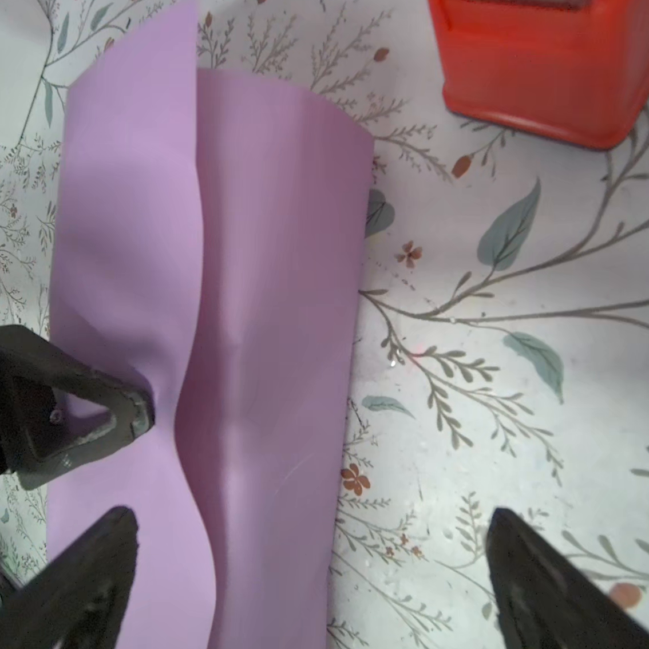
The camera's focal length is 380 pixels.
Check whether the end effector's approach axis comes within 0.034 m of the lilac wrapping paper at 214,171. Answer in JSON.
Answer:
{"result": false}
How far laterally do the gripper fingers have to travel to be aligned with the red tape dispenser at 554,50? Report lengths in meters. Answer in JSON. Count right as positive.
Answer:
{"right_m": 0.057}
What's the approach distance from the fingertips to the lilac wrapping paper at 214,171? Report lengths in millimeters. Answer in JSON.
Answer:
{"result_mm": 61}
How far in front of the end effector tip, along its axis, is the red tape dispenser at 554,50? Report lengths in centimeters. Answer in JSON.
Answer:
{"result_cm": 4.6}
